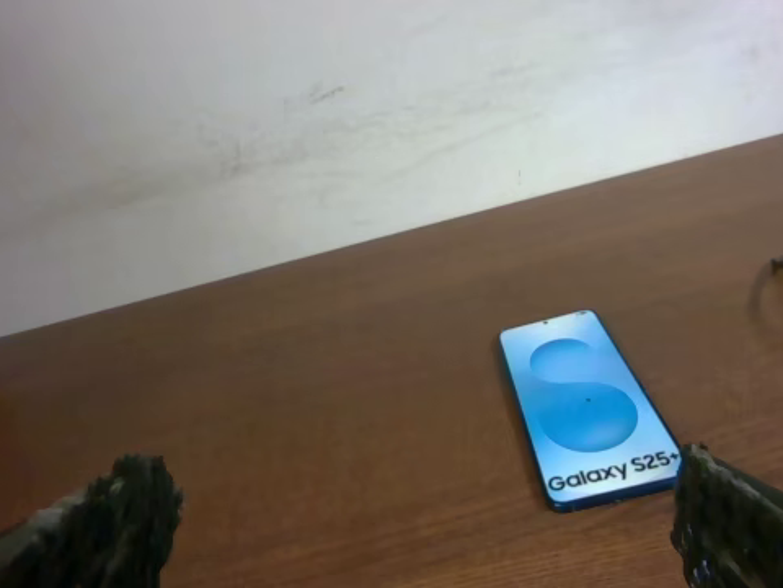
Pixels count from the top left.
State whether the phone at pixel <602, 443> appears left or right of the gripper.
right
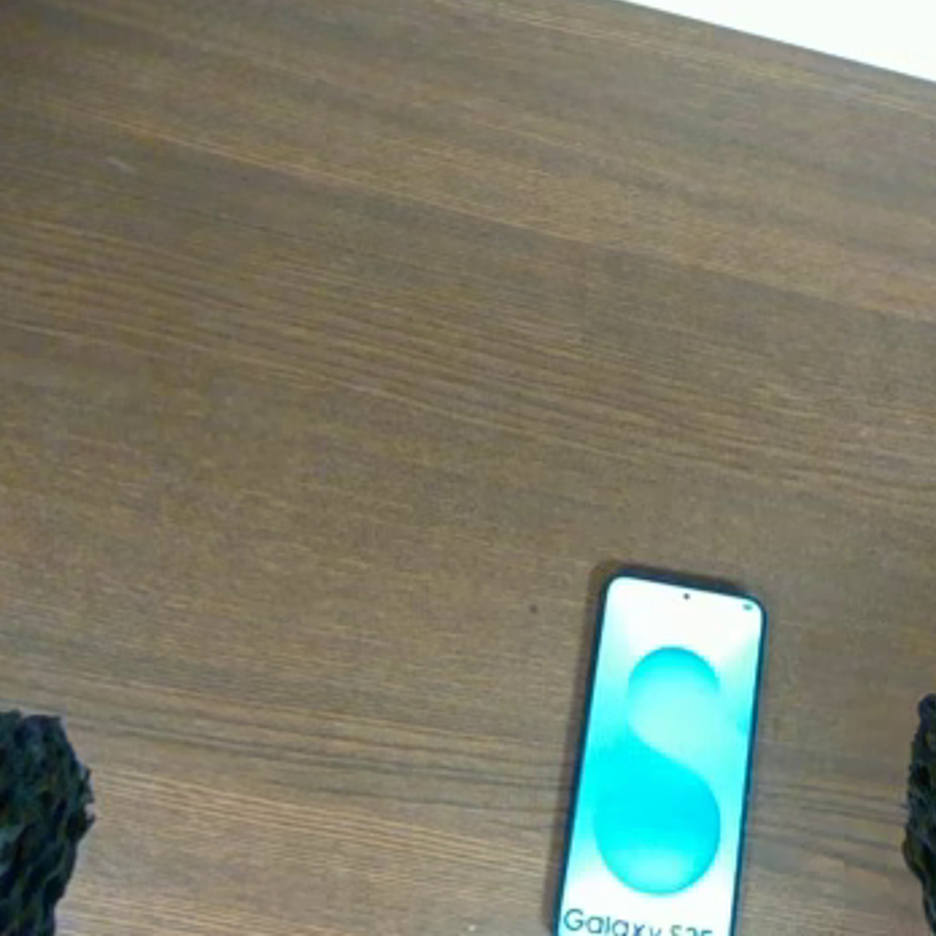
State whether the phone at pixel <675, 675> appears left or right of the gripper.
right
